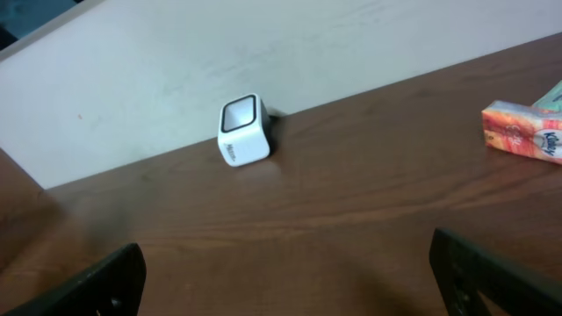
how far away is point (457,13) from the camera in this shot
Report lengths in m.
The camera is 0.485 metres from point (457,13).
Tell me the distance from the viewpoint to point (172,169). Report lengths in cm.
Roughly 62.9 centimetres.
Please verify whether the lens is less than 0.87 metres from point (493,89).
Yes.
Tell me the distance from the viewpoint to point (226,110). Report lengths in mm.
That's 537 millimetres.
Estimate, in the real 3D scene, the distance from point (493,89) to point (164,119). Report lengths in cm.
The distance is about 64.5 centimetres.
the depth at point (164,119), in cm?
That's 67.7 centimetres.
